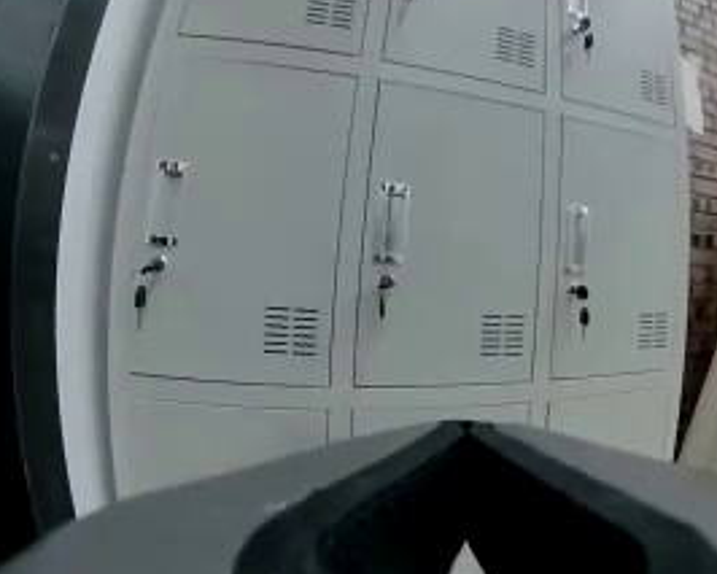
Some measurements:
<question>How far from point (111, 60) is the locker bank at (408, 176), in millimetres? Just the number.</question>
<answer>416</answer>
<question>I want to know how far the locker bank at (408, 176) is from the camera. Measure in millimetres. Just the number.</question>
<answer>530</answer>
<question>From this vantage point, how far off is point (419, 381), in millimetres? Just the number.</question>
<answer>547</answer>
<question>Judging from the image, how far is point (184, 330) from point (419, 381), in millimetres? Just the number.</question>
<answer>309</answer>
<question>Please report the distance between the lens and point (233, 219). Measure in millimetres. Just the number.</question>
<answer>518</answer>
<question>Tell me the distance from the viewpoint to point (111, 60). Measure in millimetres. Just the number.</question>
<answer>454</answer>
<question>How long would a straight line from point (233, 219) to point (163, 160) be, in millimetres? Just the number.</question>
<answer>122</answer>
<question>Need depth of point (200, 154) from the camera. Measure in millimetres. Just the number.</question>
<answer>510</answer>
